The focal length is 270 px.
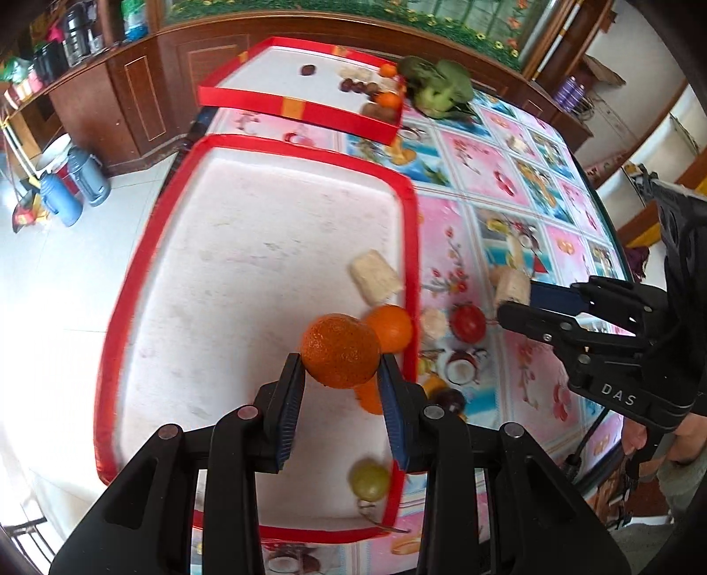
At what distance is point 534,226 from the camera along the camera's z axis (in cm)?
29.9

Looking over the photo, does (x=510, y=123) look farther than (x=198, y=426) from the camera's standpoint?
Yes

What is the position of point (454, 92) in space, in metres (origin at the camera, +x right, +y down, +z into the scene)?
(0.173, -0.298, 0.305)

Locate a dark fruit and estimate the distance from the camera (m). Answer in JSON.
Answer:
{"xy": [451, 398], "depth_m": 0.177}

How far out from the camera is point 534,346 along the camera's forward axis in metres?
0.231

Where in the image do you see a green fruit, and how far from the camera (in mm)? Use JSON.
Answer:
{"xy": [370, 480], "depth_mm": 145}

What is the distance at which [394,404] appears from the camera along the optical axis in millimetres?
83

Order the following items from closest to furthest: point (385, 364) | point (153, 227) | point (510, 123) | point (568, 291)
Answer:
point (385, 364), point (568, 291), point (153, 227), point (510, 123)

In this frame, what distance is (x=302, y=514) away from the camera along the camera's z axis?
0.461 ft

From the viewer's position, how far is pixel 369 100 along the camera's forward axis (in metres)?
0.327

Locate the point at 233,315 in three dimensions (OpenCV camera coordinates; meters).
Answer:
(-0.075, 0.018, 0.182)

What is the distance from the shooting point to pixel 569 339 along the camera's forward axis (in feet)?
0.334

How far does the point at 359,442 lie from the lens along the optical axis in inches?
6.71

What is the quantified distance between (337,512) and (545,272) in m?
0.344

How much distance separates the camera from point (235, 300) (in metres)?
0.186

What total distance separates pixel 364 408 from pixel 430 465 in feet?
0.339

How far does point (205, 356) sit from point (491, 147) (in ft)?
1.589

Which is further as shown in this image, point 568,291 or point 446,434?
point 568,291

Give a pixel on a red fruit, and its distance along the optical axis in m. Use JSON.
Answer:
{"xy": [469, 323], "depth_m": 0.200}

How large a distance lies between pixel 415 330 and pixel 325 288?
0.241 ft
